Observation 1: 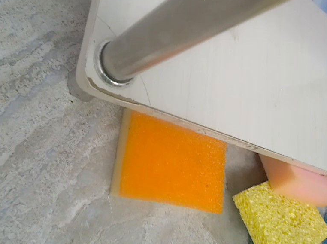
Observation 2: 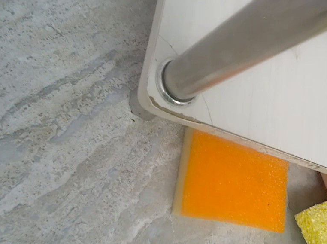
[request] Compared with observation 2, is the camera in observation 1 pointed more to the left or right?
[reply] right
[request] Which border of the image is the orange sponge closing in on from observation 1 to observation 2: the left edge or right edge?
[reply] right edge
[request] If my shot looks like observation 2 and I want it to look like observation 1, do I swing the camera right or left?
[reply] right
